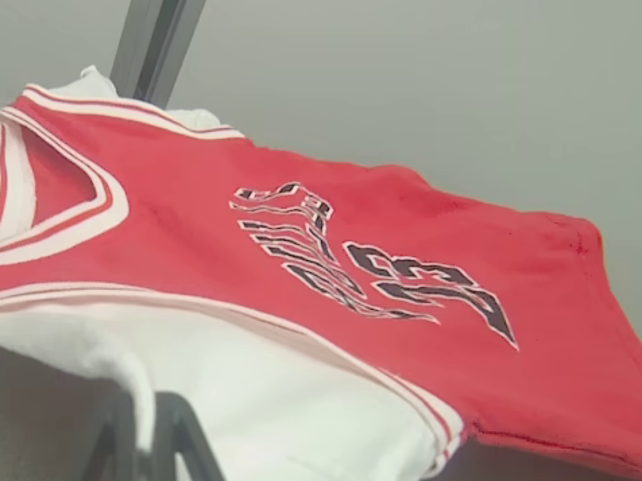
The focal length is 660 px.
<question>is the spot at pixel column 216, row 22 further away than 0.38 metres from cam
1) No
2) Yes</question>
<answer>2)</answer>
